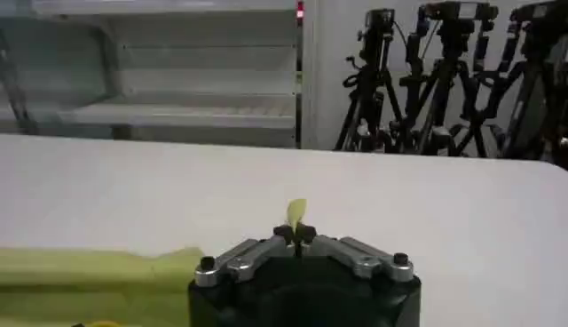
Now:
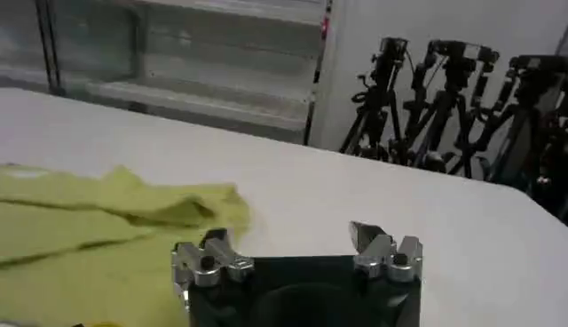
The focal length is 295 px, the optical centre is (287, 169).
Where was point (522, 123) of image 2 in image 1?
[533, 82]
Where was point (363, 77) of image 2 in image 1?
[352, 59]
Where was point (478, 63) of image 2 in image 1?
[476, 22]
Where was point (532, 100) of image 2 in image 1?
[541, 54]
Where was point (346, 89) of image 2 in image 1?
[334, 74]
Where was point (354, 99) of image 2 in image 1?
[345, 83]
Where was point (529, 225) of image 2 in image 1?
out of view
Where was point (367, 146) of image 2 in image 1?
[367, 132]
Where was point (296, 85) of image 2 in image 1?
[280, 78]
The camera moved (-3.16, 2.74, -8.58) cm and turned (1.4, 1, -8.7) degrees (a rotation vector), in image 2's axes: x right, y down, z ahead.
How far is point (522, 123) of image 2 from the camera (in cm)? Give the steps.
Same point in image 1: (533, 82)
Lens distortion: small
Without the rotation = (533, 82) rotated by (-1.4, -1, 8.7) degrees = (533, 128)
Disparity in x = 533 − 522 = 11 px
Pixels from centre = 533 − 287 = 246 px
Depth = (focal length × move right − pixels from centre × move ahead) / disparity = (295 × (-3.16) − 246 × (-8.58)) / 11 = (-932.2 − (-2110.68)) / 11 = 1178.48 / 11 = 107.1 cm
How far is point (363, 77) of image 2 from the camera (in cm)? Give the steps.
Same point in image 1: (352, 59)
Lens distortion: small
Without the rotation = (352, 59) rotated by (-1.4, -1, 8.7) degrees = (361, 78)
Disparity in x = 361 − 363 = -2 px, too small to triangulate
Depth ≈ 114.7 cm
